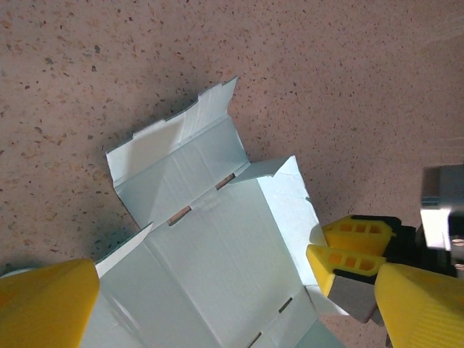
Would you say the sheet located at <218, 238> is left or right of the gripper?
left
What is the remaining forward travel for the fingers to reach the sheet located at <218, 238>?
11.0 centimeters
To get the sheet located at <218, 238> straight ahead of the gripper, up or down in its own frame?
down
